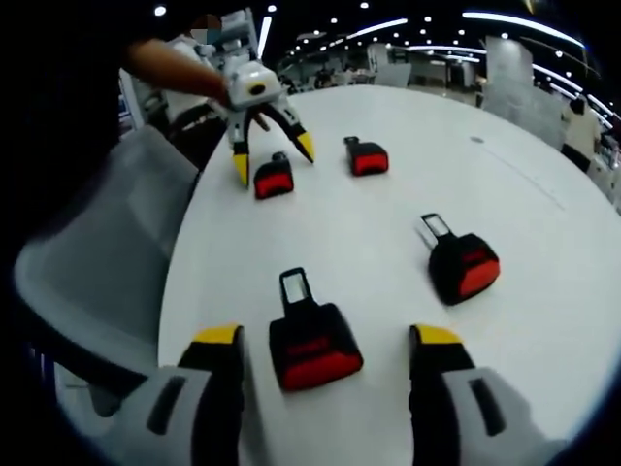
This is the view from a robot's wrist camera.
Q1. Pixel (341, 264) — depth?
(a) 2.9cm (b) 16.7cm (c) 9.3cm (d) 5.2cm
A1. (b) 16.7cm

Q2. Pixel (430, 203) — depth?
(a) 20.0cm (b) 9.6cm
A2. (a) 20.0cm

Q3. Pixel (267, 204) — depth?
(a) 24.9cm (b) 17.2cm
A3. (a) 24.9cm

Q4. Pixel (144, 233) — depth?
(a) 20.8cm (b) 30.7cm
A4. (a) 20.8cm

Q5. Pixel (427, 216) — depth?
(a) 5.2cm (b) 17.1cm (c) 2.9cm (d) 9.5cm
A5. (b) 17.1cm

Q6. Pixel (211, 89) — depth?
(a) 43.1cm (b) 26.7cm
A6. (b) 26.7cm

